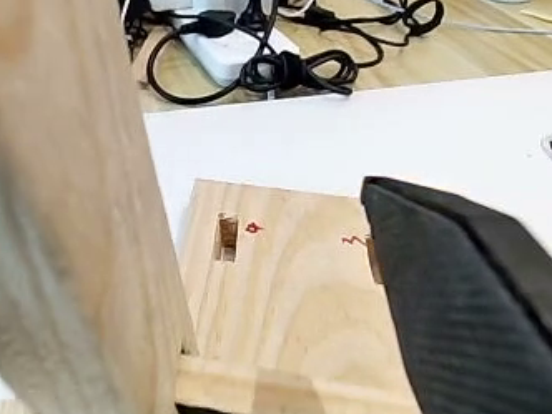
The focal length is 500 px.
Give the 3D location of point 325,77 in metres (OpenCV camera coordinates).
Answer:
(0.047, -0.128, 0.499)

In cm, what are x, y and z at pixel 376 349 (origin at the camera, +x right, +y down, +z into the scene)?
(4.3, 6.3, 23.8)

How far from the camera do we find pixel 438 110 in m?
0.48

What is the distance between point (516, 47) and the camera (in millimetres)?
612

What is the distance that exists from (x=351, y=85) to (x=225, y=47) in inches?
5.17

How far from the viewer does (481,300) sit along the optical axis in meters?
0.07

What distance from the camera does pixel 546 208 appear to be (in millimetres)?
391

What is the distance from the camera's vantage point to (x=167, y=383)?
105mm

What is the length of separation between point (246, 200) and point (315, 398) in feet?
0.70

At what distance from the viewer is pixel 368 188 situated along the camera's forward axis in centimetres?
9.8

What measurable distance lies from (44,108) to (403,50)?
1.897 feet

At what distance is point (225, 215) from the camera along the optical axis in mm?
307

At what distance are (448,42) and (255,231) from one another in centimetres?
42.7

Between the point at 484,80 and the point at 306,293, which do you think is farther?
the point at 484,80

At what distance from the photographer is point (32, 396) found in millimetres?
73

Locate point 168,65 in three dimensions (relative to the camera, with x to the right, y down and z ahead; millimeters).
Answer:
(-109, -145, 496)

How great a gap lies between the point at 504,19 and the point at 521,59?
11.5 cm

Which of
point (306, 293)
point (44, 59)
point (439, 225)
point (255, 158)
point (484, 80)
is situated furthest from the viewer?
point (484, 80)

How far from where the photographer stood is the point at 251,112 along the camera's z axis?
1.465ft

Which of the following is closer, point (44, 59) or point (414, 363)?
point (44, 59)

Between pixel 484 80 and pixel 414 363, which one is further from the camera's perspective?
pixel 484 80

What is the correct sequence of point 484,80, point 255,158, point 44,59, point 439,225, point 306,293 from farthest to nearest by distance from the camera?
point 484,80 > point 255,158 > point 306,293 > point 439,225 > point 44,59

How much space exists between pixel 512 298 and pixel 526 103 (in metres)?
0.49
